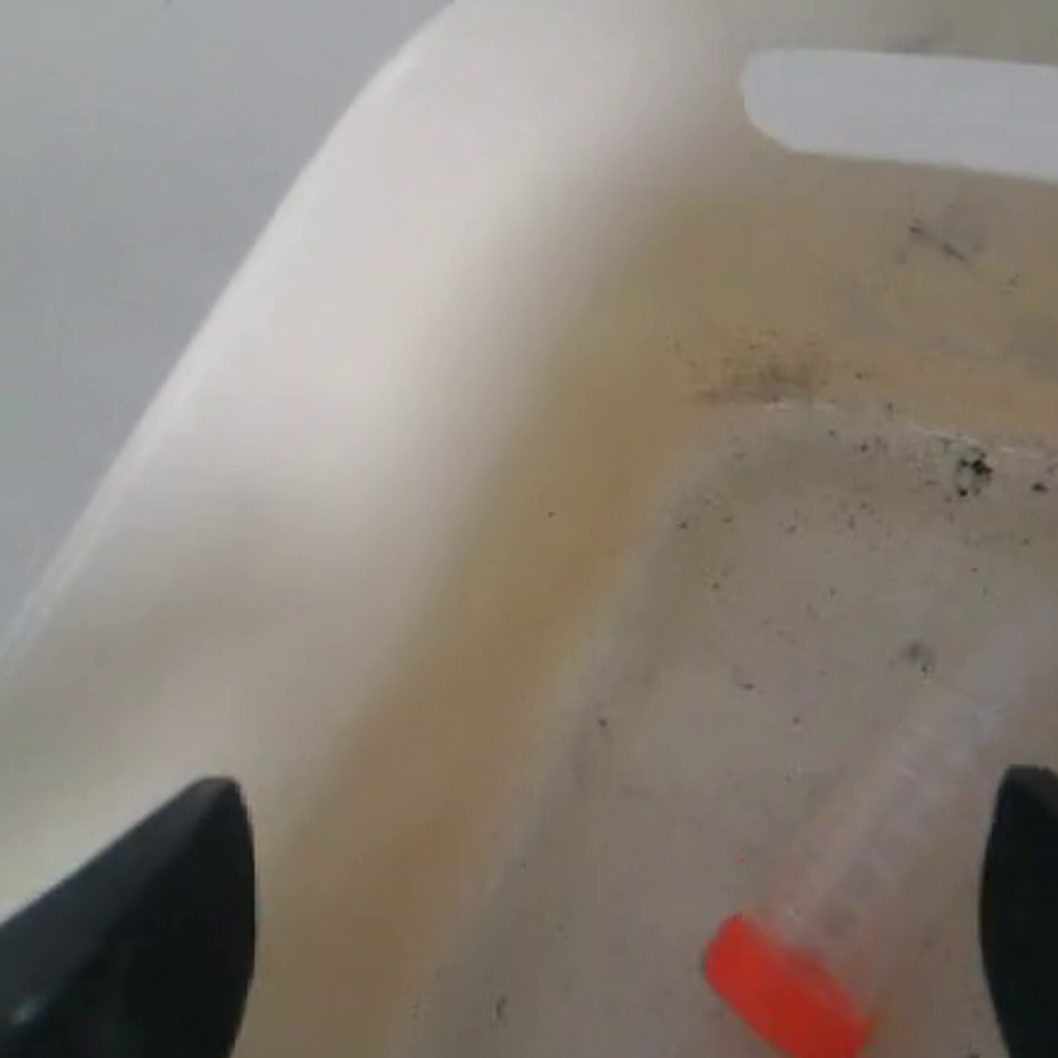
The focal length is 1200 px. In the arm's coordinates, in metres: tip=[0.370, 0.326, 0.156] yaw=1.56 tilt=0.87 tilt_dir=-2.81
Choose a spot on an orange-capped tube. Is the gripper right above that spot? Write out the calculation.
Orange-capped tube: pixel (873, 858)
Going straight down, the gripper lands at: (884, 995)
Gap right in the picture ≈ 0.000 m
Gap up in the picture ≈ 0.027 m
Picture right, in the arm's axes = (cos(yaw), sin(yaw)) = (cos(1.56), sin(1.56)) = (0.011, 1.000)
Picture up, in the arm's axes = (-sin(yaw), cos(yaw)) = (-1.000, 0.011)
Move = gap right × picture right + gap up × picture up = 0.000 × (0.011, 1.000) + 0.027 × (-1.000, 0.011) = (-0.027, 0.000) m
Goal = tip + move = (0.370, 0.326) + (-0.027, 0.000) = (0.343, 0.326) m
Length of the move = √((-0.027)² + 0.000²) = 0.027 m
Lined up (within 0.02 m)? 0.027 ≥ 0.02, so no
